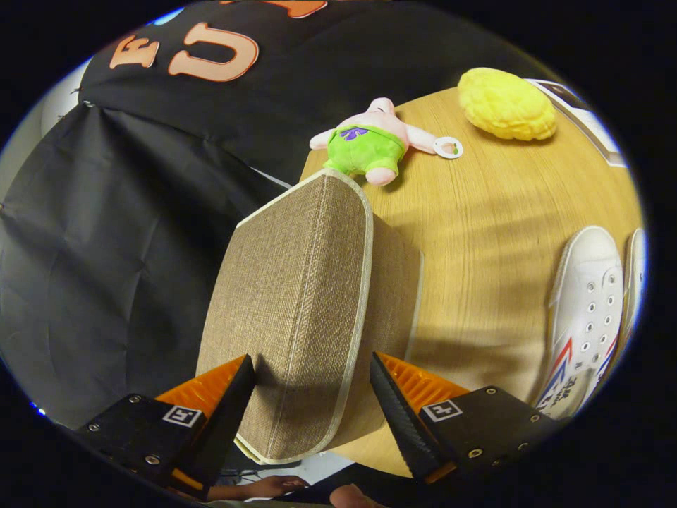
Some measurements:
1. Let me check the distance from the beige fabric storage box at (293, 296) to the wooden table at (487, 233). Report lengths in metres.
About 0.245 m.
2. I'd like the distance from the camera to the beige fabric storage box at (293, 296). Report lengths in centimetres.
About 13.4 cm.
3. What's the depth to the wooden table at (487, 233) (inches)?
About 9.5 in.
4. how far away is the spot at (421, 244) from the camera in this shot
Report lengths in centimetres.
About 30.8 cm.
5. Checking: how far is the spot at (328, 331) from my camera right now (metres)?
About 0.131 m.
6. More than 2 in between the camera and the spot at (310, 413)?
Yes.
